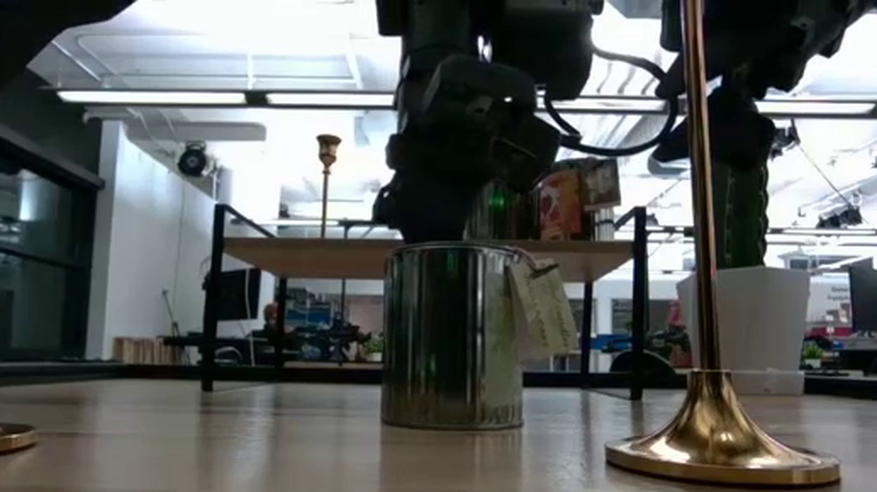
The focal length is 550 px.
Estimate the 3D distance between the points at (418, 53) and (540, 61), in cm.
8.4
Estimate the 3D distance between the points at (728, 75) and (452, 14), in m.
0.206
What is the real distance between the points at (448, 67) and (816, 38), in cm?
26.1
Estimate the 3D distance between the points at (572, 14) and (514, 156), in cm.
10.3
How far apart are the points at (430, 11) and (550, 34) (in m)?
0.082
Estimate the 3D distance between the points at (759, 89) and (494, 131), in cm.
19.7
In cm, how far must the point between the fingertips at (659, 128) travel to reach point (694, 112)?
6.0
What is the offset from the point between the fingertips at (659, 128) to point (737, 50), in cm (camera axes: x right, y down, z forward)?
3.0, -3.3, -4.0
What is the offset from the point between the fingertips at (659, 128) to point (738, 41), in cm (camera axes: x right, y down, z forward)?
3.2, -3.9, -4.0
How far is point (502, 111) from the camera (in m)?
0.320
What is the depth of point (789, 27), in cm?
35.2
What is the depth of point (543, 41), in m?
0.372
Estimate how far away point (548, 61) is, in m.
0.379
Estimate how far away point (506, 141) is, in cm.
36.2
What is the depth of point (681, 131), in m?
0.397
